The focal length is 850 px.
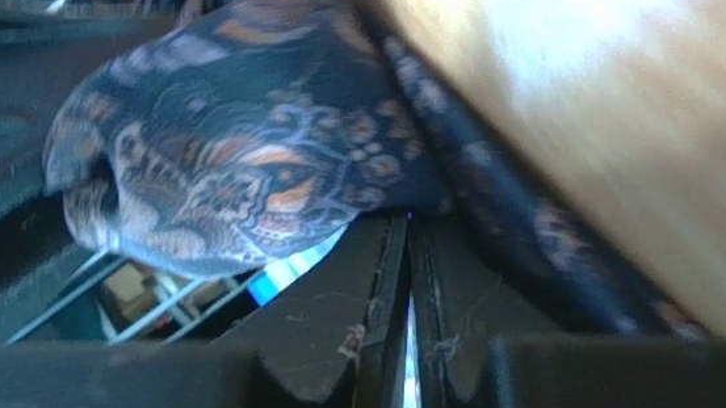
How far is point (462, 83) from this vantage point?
0.110 metres

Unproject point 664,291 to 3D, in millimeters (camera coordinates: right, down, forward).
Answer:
(35, 10, 98)

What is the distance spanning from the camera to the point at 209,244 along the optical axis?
0.126m

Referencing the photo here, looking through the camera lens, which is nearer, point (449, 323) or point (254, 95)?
point (449, 323)

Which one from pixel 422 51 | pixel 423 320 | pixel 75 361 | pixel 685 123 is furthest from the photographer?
pixel 422 51

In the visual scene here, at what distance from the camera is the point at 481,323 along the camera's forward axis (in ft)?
0.291

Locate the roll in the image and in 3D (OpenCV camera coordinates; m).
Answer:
(226, 138), at (-0.020, -0.010, 0.124)

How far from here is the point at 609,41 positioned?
71 mm

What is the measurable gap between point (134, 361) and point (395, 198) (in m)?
0.083

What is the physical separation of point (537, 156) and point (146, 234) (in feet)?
0.201

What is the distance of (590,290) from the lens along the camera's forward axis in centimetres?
10.1

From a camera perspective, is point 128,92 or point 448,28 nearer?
point 448,28

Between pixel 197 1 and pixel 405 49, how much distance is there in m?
0.050

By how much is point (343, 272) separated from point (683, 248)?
0.132ft

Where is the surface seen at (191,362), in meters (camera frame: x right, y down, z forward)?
(-0.007, 0.006, 0.036)

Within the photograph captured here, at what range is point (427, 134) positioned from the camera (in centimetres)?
12.1

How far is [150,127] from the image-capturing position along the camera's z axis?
0.129 metres

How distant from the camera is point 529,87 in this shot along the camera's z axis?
0.093m
